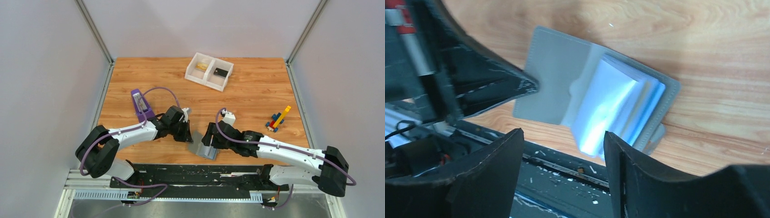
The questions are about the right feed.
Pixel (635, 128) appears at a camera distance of 20.5 cm.
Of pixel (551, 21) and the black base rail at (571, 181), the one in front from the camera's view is pixel (551, 21).
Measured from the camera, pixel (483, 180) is 8.2 cm away.
